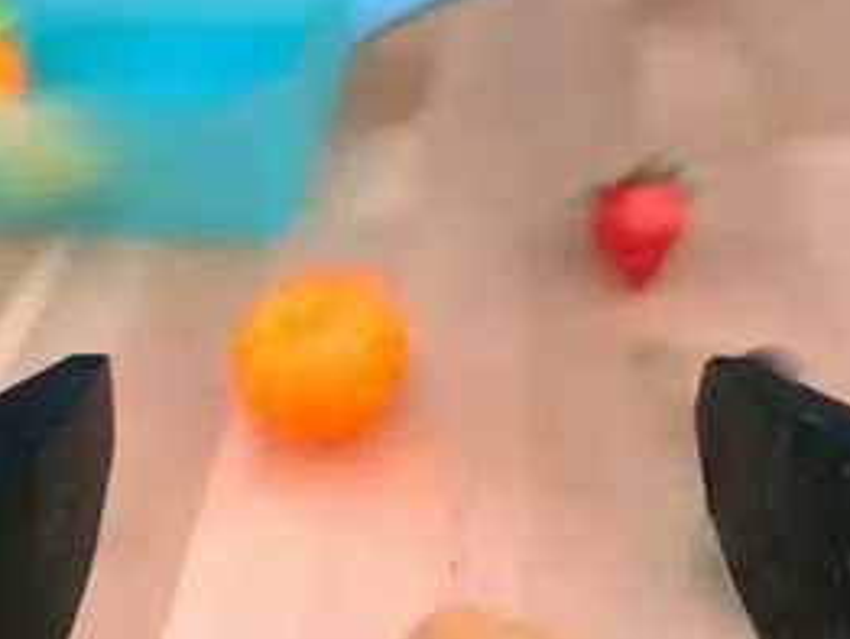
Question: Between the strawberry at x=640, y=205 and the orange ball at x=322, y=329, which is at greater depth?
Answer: The strawberry, by depth.

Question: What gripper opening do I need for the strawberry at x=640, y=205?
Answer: 1.3 in or so.

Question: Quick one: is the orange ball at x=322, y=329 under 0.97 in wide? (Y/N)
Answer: N.

